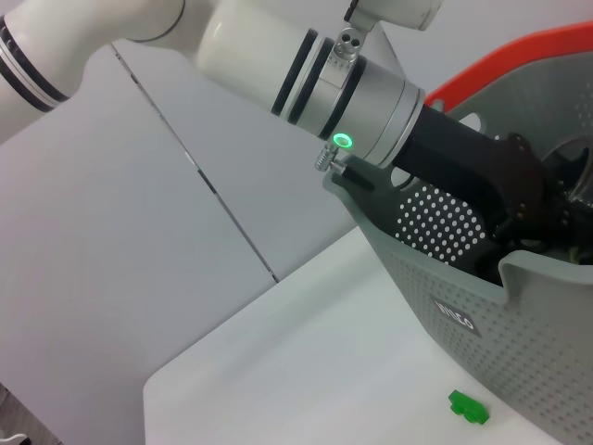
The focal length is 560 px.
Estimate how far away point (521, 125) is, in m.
0.565
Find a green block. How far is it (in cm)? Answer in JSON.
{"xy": [468, 406], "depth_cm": 44.5}
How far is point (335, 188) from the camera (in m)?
0.483
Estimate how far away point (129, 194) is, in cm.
75.4
